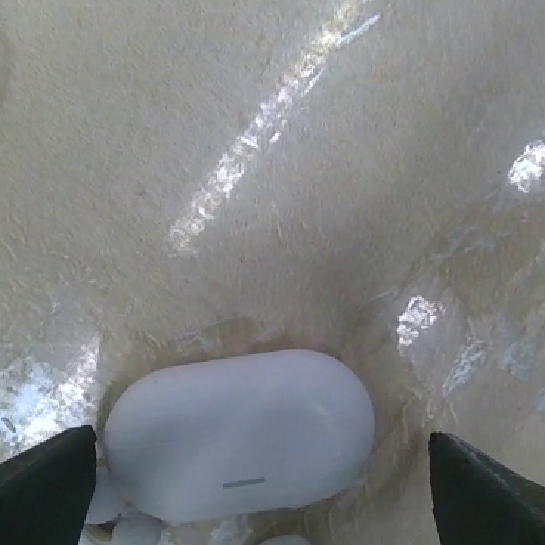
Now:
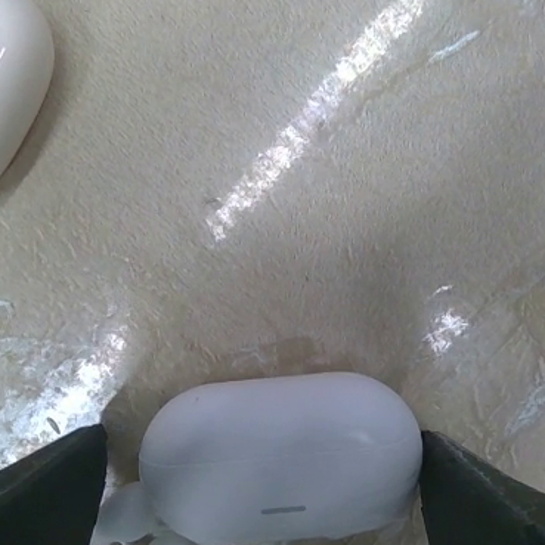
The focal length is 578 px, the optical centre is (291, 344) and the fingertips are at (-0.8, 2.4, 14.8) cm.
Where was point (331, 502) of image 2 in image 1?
[290, 473]
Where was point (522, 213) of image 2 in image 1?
[437, 182]
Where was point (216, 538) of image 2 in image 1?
[181, 515]
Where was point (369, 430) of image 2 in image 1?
[324, 402]
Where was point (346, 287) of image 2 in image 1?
[279, 265]
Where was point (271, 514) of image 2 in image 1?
[232, 488]
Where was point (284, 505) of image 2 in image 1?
[244, 478]
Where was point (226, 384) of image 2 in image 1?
[179, 368]
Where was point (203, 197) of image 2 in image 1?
[134, 190]
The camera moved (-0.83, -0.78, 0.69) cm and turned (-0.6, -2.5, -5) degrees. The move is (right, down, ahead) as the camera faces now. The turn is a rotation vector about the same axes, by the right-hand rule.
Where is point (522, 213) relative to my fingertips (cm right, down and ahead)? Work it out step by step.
In image 1: (437, 182)
Lens distortion: small
With the camera's turn undone = (437, 182) rotated by (0.6, 2.5, 5) degrees = (479, 188)
Disparity in x = 479 - 522 = -43 px
Pixels from centre = 479 - 291 = 188 px
Depth = (focal length × move right - pixels from centre × move ahead) / disparity = (578 × (-0.83) - 188 × 0.69) / (-43) = (-479.74 - 129.72) / (-43) = -609.46 / (-43) = 14.2 cm
Right of the camera = (x - centre x) × depth / focal length = (522 - 291) × 14.2 / 578 = 5.7 cm
Down from the camera = (y - centre y) × depth / focal length = (213 - 344) × 14.2 / 578 = -3.2 cm
Offset = (right, down, depth) - fingertips = (5.7, -3.2, 14.2) - (-0.8, 2.4, 14.8) = (6.5, -5.6, -0.6) cm
Would closing now pinch that exact spot? no
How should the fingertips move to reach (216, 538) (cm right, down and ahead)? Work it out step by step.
In image 1: (181, 515)
Lens distortion: small
With the camera's turn undone = (181, 515) rotated by (0.6, 2.5, 5) degrees = (193, 498)
Disparity in y = 498 - 538 = -40 px
Pixels from centre = 498 - 344 = 154 px
Depth = (focal length × move down - pixels from centre × move ahead) / disparity = (578 × (-0.78) - 154 × 0.69) / (-40) = (-450.84 - 106.26) / (-40) = -557.1 / (-40) = 13.9 cm
Right of the camera = (x - centre x) × depth / focal length = (216 - 291) × 13.9 / 578 = -1.8 cm
Down from the camera = (y - centre y) × depth / focal length = (538 - 344) × 13.9 / 578 = 4.7 cm
Offset = (right, down, depth) - fingertips = (-1.8, 4.7, 13.9) - (-0.8, 2.4, 14.8) = (-1.0, 2.3, -0.9) cm
Would closing now pinch that exact spot? yes
